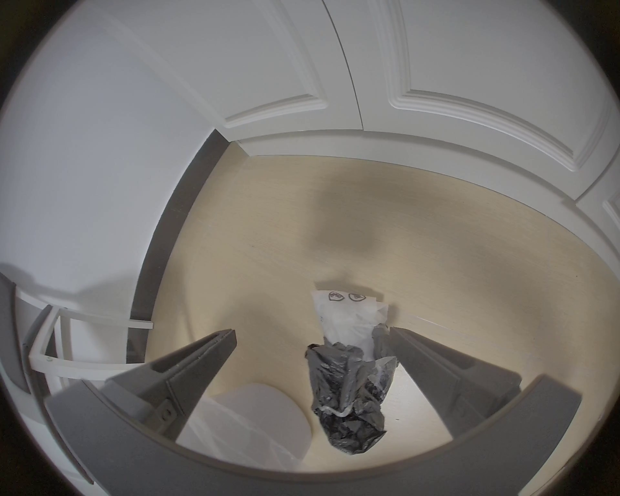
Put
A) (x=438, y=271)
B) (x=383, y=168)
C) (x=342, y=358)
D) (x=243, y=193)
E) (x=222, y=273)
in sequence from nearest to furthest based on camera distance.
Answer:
(x=342, y=358) → (x=438, y=271) → (x=383, y=168) → (x=222, y=273) → (x=243, y=193)

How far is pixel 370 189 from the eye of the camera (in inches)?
11.86

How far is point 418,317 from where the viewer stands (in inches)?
8.26

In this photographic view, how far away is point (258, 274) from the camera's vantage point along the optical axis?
1.116 feet

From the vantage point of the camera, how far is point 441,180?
251 millimetres

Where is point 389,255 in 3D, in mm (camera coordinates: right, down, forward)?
(127, 11, 255)

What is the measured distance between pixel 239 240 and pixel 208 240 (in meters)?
0.14

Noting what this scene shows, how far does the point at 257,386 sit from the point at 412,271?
352 mm

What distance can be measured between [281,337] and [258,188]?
36.8 centimetres

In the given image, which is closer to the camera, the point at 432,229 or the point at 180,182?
the point at 432,229

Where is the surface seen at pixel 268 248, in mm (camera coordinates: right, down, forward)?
(-90, 0, 351)

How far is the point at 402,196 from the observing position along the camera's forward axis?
10.74 inches

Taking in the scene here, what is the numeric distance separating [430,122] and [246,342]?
491 mm

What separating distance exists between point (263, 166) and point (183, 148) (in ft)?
1.15

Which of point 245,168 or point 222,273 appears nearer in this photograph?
point 222,273

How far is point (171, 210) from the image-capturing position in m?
0.50

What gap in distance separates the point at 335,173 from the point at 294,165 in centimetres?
12.0

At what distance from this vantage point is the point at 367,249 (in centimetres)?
27.2

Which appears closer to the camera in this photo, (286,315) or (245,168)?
(286,315)

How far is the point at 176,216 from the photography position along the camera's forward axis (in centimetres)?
52.5

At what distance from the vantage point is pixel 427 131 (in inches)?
7.08

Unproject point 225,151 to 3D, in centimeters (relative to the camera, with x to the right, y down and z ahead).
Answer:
(-35.7, -40.8, 60.0)

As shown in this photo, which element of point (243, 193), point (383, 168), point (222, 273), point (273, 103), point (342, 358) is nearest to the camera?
point (342, 358)
